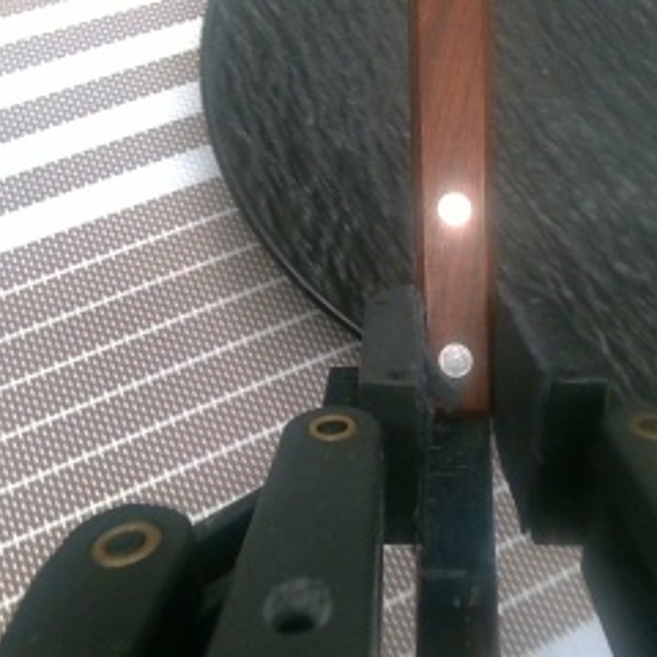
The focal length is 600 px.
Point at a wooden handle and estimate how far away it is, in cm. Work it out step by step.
Location: (464, 316)
Endpoints: (413, 208), (487, 207)
Size in the image = √((487 − 413)² + (208 − 207)²) = 74 px
Physical size ≈ 1.2 cm
Distance = focal length × physical size ÷ size in the image = 600 × 1.2 ÷ 74 = 9.7 cm
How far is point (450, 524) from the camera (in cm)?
9.0
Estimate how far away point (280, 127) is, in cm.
16.2
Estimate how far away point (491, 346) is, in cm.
9.9
